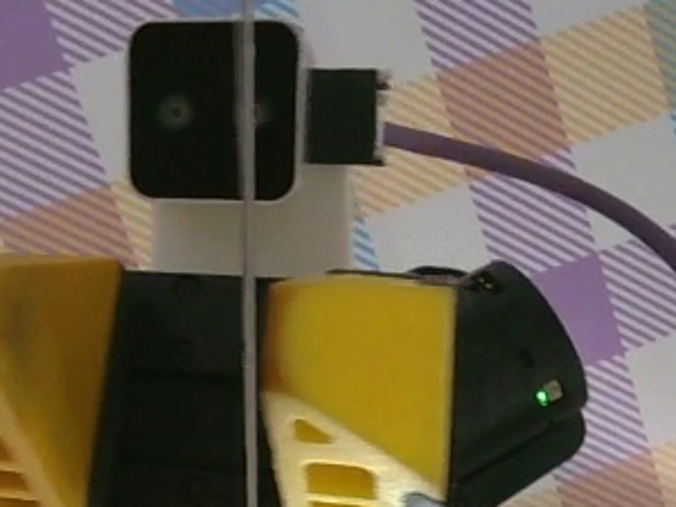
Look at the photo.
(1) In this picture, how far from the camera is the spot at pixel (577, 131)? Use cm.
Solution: 73.7 cm, roughly.
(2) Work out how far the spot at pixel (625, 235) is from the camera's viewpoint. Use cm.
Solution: About 74.9 cm.
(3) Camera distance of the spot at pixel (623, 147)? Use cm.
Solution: About 74.5 cm.
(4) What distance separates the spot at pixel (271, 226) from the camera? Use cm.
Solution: It's roughly 21.1 cm from the lens.
